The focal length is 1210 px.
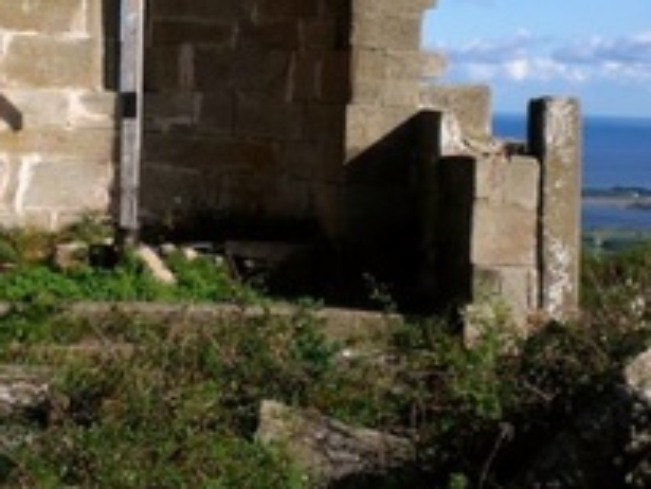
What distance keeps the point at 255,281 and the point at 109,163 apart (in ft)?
6.67

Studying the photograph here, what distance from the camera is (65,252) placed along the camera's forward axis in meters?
9.07

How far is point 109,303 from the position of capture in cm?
763

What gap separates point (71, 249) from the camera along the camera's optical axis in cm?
910

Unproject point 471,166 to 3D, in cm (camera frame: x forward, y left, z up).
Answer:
(761, -90, 49)

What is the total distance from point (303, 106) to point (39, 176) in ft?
7.47

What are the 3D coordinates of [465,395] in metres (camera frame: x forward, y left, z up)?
(5.42, -0.60, -0.64)

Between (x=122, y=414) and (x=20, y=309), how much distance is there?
232 cm

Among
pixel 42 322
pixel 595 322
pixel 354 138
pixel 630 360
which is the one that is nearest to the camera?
pixel 630 360

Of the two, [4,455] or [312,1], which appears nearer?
[4,455]

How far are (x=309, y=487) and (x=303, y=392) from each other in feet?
3.74

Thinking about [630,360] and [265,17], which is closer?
[630,360]

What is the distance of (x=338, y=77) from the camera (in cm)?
895

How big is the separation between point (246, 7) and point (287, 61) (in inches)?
23.1

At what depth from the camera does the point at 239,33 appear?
9.67 m

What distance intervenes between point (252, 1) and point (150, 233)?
207 cm

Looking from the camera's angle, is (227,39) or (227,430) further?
(227,39)

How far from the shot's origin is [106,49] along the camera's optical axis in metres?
9.94

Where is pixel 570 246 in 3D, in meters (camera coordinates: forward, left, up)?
(7.84, -1.53, 0.01)

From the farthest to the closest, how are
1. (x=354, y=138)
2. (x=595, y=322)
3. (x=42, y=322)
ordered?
(x=354, y=138) → (x=42, y=322) → (x=595, y=322)

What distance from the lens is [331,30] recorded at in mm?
8994

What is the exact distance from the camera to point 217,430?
5336 mm

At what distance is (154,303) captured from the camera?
7760 mm
